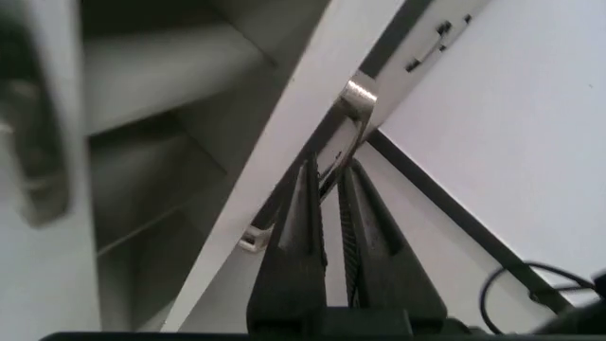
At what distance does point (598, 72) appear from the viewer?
603 millimetres

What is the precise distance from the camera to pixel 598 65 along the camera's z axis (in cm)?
59.8
